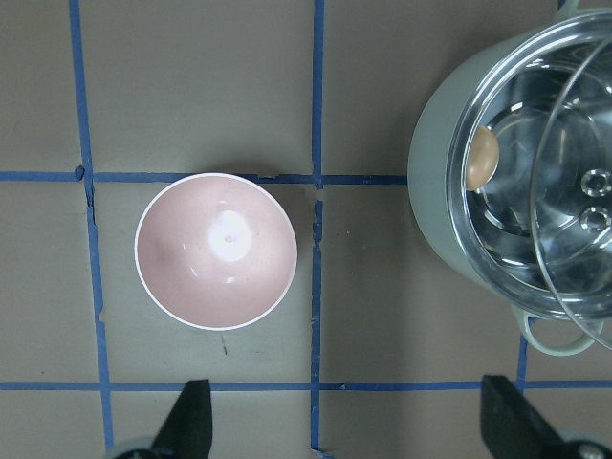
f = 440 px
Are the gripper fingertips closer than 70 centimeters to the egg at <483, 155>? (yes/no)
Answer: yes
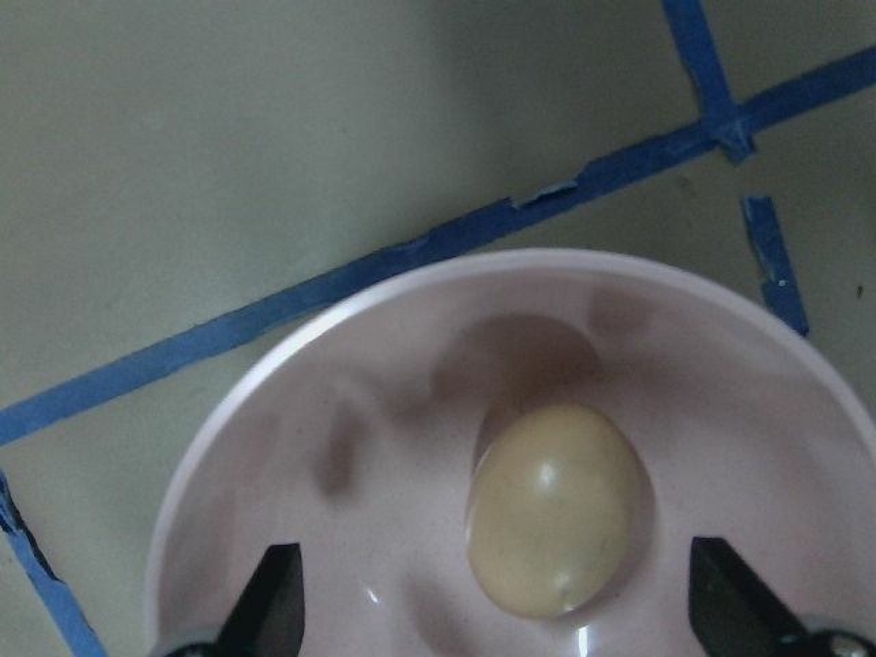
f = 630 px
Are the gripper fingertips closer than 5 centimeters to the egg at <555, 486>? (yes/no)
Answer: yes
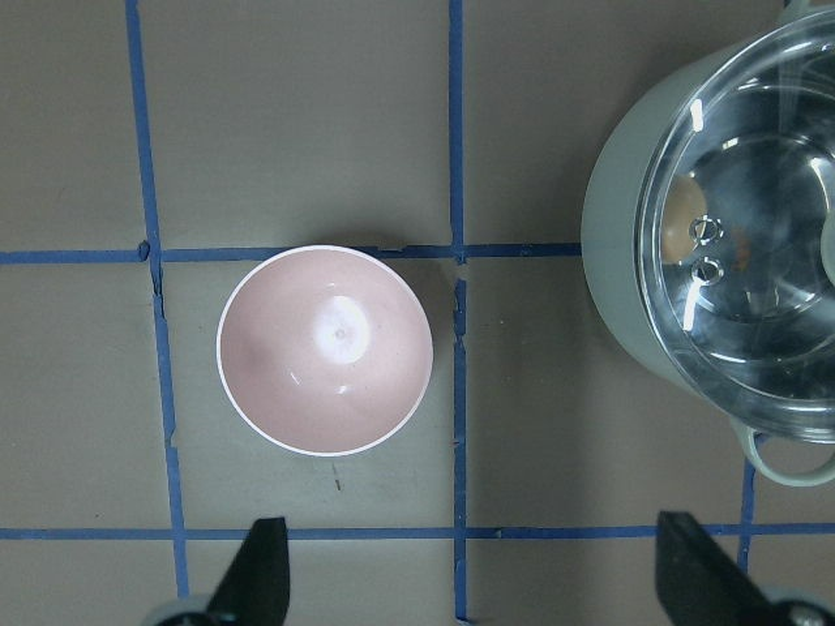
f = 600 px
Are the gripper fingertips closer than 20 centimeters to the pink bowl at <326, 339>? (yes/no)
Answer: no
